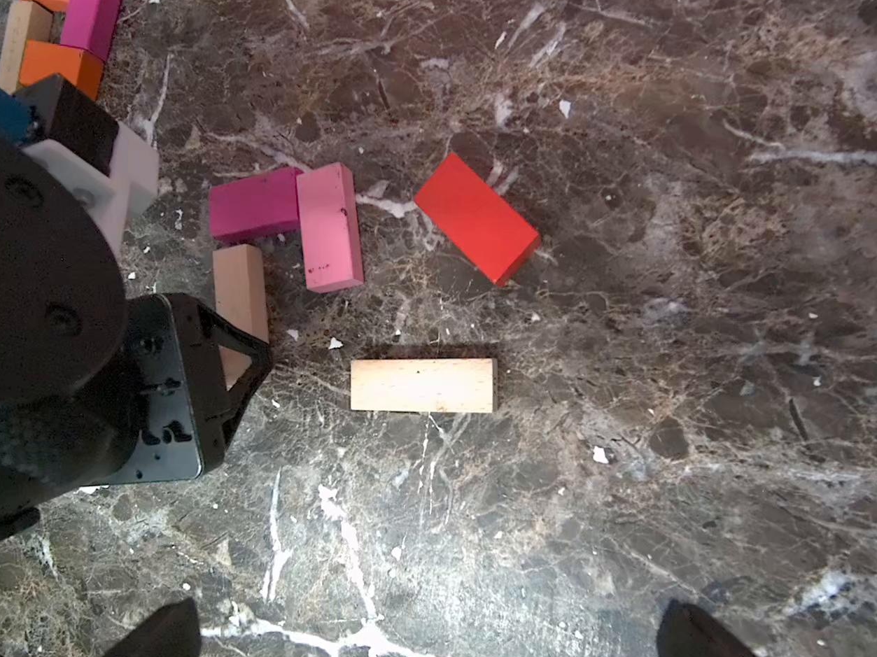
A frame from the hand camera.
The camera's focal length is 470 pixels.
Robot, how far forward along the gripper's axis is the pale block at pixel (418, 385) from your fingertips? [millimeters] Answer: 143 mm or so.
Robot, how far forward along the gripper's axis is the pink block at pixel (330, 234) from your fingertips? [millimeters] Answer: 193 mm or so.
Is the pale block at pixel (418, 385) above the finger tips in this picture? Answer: Yes.
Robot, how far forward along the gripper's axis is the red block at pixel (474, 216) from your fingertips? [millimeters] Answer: 171 mm or so.
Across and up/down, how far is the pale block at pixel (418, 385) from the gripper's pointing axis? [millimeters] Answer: To line the gripper up with the pale block at pixel (418, 385) in its own frame, it should move 4 mm to the left and 29 mm down.
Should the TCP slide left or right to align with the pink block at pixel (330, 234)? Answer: Confirmed: left.
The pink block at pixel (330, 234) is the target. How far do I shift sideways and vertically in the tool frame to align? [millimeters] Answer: The gripper should go 53 mm to the left and 30 mm up.
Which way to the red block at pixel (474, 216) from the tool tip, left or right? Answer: Going by the photo, right.
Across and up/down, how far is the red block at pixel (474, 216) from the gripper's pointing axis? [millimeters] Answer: In the gripper's own frame, pointing the fingers straight at the red block at pixel (474, 216) calls for a shift of 23 mm to the right and 43 mm up.
